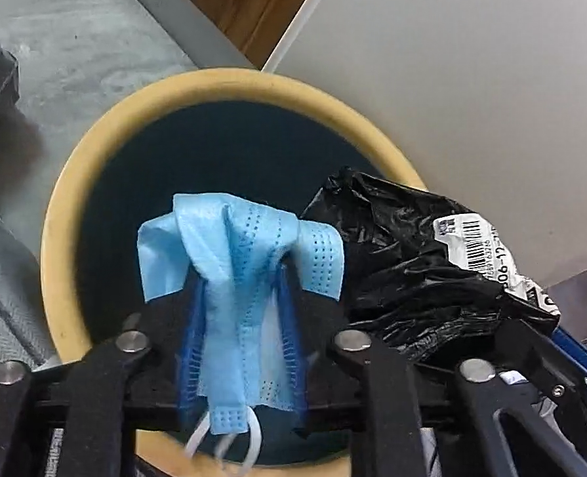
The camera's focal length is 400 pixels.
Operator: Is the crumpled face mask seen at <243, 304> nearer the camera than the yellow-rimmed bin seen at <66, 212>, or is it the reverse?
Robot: the crumpled face mask
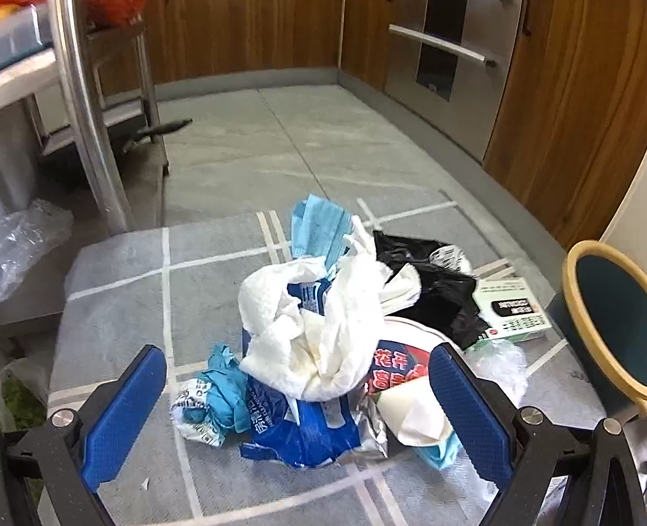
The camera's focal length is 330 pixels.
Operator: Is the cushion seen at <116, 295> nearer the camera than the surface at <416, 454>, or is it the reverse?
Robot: the surface at <416, 454>
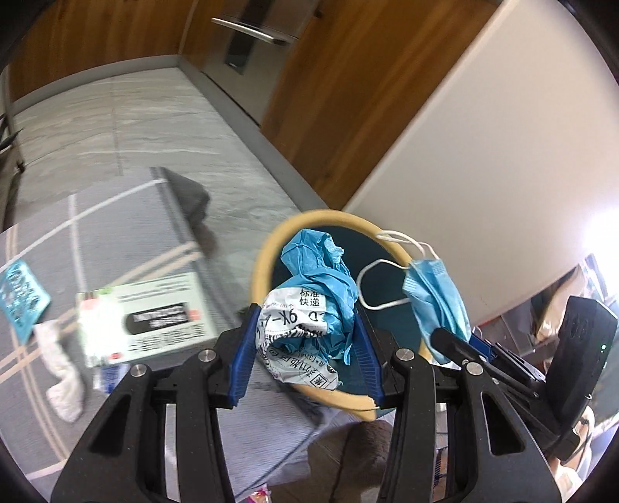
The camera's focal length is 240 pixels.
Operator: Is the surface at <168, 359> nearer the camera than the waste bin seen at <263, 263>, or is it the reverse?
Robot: the surface at <168, 359>
